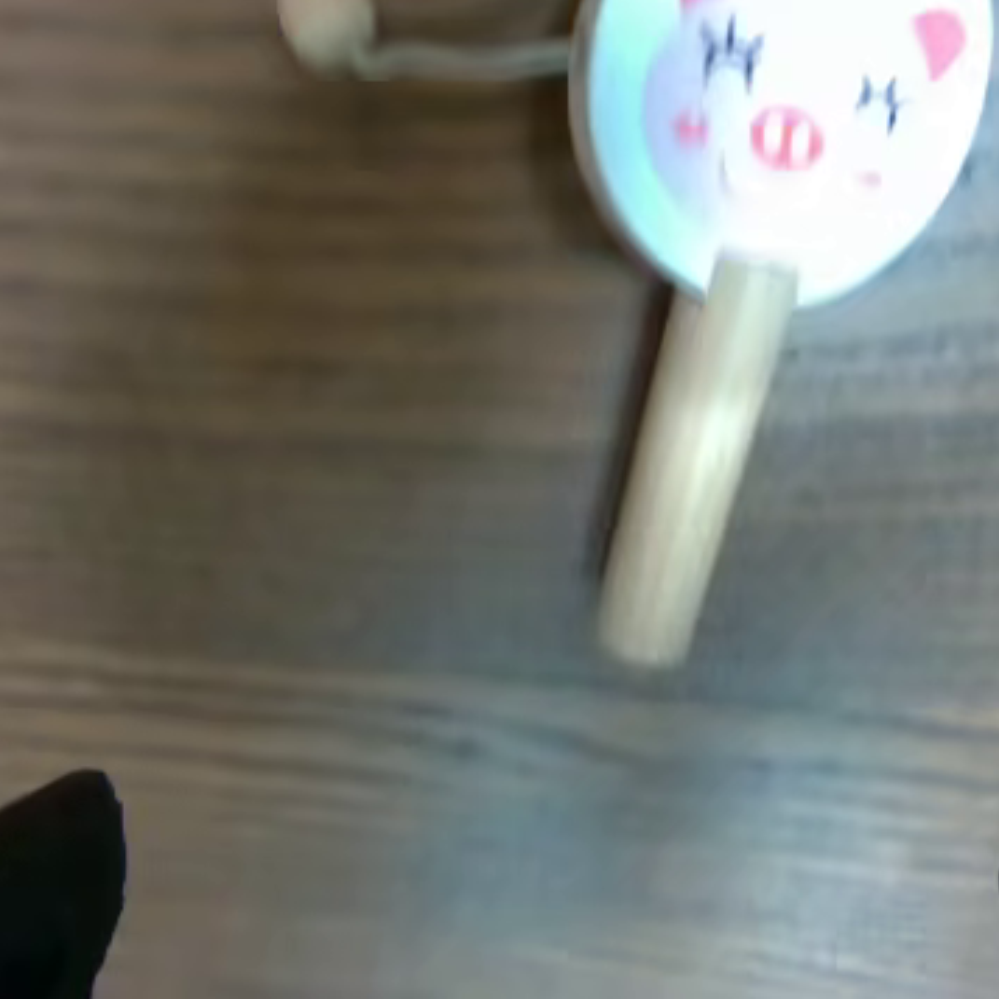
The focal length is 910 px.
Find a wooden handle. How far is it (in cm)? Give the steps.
Position in the image: (720, 345)
Endpoints: (625, 658), (746, 265)
Span in pixels = sqrt((746 - 625)**2 + (658 - 265)**2) = 411 px
Physical span ~ 5.7 cm
Distance from the camera = focal length * physical span / span in pixels = 910 * 5.7 / 411 = 12.6 cm
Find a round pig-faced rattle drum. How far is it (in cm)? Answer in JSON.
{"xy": [776, 104], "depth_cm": 10.8}
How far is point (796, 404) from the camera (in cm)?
13.5
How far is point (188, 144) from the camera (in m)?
0.129
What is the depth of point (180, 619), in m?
0.153
